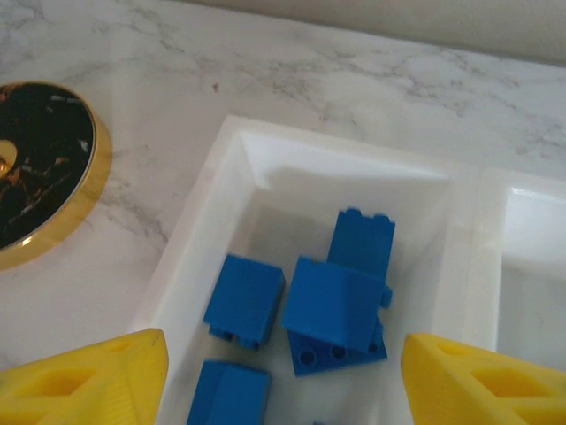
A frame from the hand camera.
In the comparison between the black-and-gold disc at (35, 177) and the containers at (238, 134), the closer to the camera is the containers.
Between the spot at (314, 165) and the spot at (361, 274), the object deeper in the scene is the spot at (314, 165).
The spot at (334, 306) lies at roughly 149 millimeters from the camera.
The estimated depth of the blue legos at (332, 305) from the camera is 149 millimeters.
